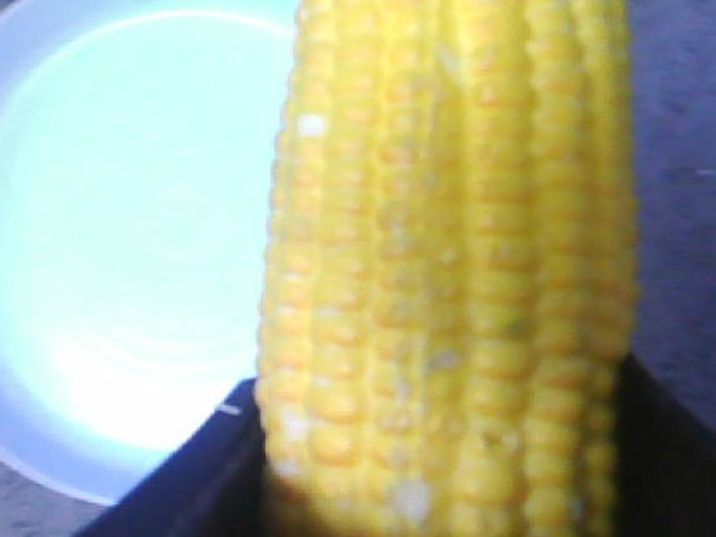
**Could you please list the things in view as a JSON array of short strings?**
["ear of yellow corn", "pale blue-white round dish", "dark gripper parts", "grey surface"]

**How far into the scene is the surface at (423, 488), counting from the camera?**
roughly 0.083 metres

**I'd like the distance from the camera to the surface at (213, 180).**
roughly 0.298 metres

**How far off is the surface at (259, 142) from whoever took this picture?**
roughly 0.297 metres

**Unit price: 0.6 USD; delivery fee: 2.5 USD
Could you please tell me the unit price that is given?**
0.6 USD

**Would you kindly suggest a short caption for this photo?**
Corn cob held near a pale dish

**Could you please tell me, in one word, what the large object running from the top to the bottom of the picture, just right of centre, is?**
Corn

**How far into the scene is the yellow corn at (459, 211), counting from the camera?**
roughly 0.086 metres

